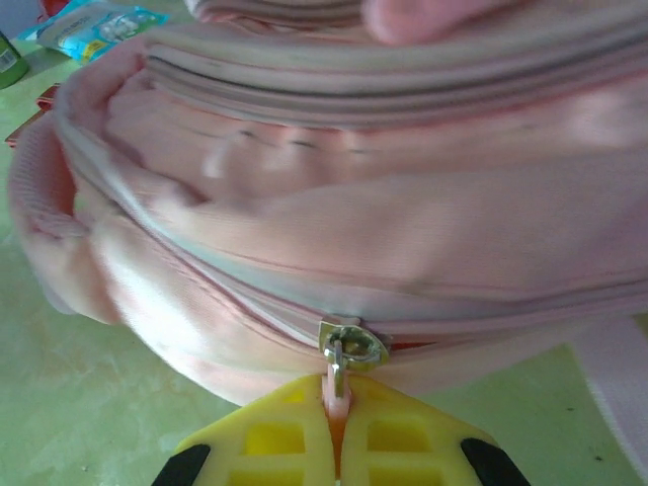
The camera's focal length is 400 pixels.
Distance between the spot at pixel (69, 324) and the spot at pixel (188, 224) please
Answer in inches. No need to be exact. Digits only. 5
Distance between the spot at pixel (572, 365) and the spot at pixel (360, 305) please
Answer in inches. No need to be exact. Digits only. 4
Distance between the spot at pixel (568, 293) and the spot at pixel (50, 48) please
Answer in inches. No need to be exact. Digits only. 18
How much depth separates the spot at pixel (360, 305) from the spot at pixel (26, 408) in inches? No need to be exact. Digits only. 3
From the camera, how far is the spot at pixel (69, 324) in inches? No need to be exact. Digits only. 8
